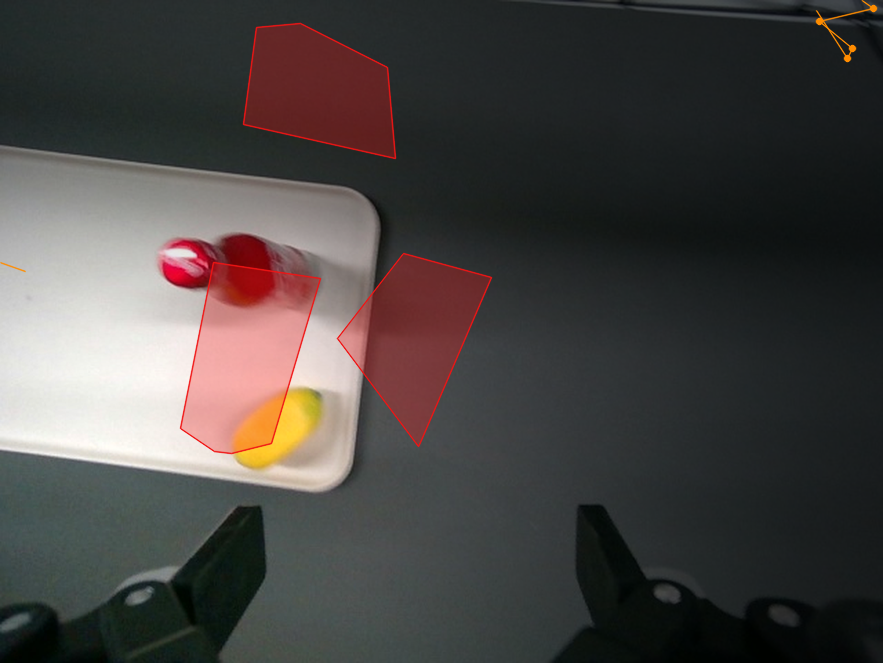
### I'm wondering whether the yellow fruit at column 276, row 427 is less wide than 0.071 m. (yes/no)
Yes.

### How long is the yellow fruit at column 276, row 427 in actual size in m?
0.083 m.

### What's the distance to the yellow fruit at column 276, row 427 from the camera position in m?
0.429 m.

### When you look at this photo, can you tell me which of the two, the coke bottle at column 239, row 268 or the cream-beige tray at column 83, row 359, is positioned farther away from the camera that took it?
The cream-beige tray.

